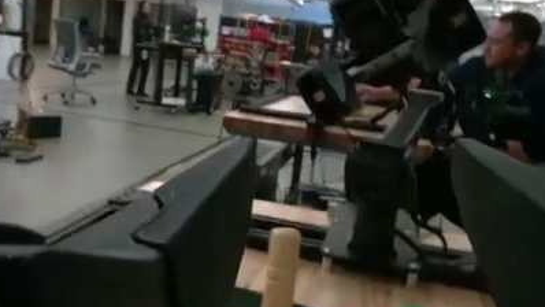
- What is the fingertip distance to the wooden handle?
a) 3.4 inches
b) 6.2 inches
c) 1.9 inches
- b
